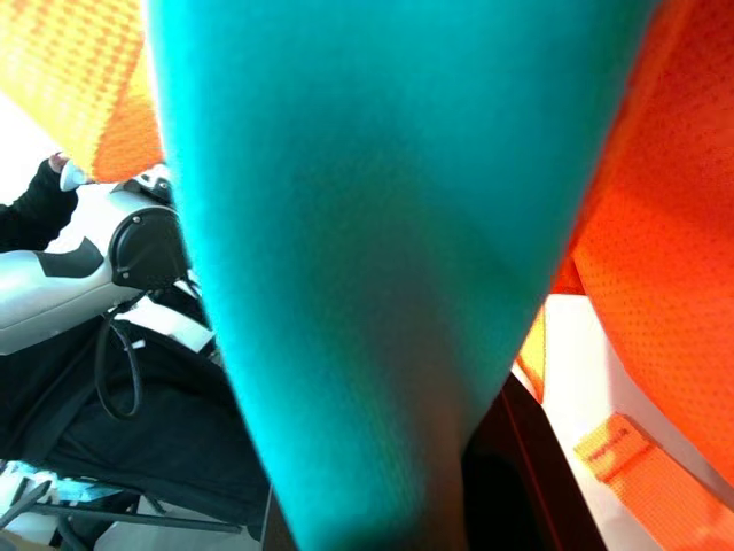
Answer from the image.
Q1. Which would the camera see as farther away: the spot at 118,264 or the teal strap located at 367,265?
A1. spot at 118,264

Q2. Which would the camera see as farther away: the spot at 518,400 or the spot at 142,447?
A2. spot at 142,447

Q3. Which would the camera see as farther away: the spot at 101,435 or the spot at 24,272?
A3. spot at 101,435

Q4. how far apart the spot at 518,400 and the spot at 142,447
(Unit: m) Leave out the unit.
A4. 0.870

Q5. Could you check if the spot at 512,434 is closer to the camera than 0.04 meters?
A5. No

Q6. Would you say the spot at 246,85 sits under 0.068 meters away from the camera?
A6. Yes

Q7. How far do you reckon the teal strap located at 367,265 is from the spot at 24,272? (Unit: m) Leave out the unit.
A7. 0.315

